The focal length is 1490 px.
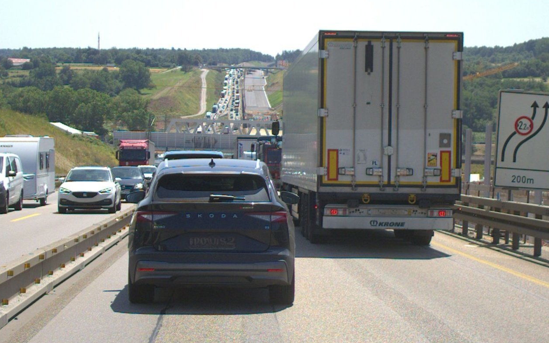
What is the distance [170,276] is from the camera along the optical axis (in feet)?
49.6

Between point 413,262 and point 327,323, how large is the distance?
9.67 meters

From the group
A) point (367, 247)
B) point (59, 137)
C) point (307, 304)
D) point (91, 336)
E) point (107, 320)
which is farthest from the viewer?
point (59, 137)

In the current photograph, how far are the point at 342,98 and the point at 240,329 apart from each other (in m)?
15.1

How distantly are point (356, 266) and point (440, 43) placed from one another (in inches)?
210

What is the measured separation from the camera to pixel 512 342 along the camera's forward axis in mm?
13309

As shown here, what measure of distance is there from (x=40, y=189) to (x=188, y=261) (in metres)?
37.5

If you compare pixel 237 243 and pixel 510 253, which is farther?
pixel 510 253

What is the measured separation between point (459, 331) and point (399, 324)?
2.16ft

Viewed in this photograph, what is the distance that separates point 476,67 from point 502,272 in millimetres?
5251

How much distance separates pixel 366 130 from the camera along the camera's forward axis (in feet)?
87.0

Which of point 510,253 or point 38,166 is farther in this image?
point 38,166

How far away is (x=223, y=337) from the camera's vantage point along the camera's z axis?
13.3 m

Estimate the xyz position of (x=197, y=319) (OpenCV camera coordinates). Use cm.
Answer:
(-76, 146, 1480)

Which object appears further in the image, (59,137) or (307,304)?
(59,137)

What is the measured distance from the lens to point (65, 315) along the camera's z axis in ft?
49.0

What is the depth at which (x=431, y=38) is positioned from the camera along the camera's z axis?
2651cm

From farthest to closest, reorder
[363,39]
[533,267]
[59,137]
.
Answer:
[59,137] > [363,39] > [533,267]

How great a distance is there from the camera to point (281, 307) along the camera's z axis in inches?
636

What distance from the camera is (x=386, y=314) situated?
15623mm

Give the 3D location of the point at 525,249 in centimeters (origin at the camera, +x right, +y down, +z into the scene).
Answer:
(476, 147, 2847)

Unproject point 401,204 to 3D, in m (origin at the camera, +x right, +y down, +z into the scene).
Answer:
(2.26, 0.58, 26.66)

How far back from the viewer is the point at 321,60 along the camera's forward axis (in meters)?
29.7
